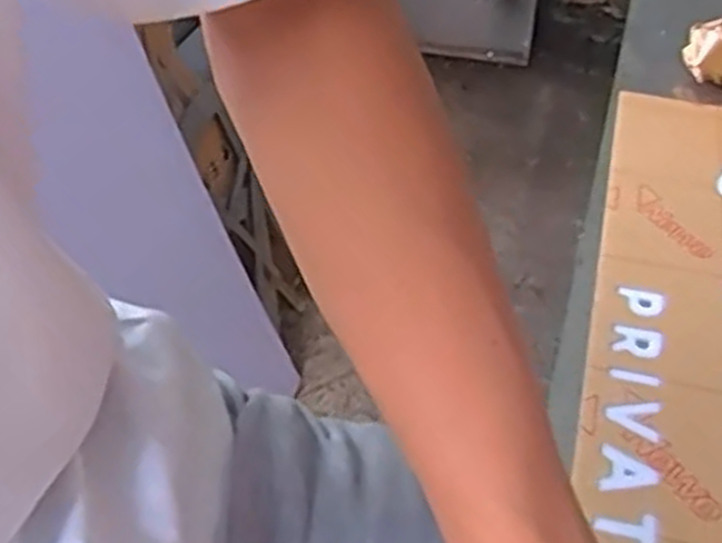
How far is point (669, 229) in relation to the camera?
1.977 feet

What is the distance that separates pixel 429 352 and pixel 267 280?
4.352 feet

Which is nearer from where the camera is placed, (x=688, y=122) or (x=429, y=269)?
(x=429, y=269)

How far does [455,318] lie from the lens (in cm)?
28.9

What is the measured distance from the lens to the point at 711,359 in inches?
20.11

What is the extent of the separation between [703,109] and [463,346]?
0.53 m

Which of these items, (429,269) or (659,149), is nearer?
(429,269)

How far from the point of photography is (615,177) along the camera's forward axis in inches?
25.31

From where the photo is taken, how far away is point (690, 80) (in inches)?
30.14

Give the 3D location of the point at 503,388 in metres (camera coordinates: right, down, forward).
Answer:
(0.046, 0.037, 0.288)

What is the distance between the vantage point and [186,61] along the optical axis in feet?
4.40

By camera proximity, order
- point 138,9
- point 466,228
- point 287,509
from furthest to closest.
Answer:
1. point 287,509
2. point 466,228
3. point 138,9

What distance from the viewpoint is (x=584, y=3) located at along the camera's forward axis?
240.2 cm

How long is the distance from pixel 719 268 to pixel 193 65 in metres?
0.96

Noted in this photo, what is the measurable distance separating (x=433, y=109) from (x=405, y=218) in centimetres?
4.3

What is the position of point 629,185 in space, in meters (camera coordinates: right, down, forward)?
(0.196, -0.063, 0.638)

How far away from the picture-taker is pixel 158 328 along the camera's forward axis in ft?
1.32

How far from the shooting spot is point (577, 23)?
2.35 m

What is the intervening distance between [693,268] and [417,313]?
1.124 feet

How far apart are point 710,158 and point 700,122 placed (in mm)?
52

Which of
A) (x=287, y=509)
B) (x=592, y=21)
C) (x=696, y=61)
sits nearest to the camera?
(x=287, y=509)

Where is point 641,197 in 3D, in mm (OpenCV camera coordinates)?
(202, -53, 629)

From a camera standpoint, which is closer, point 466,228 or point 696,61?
point 466,228
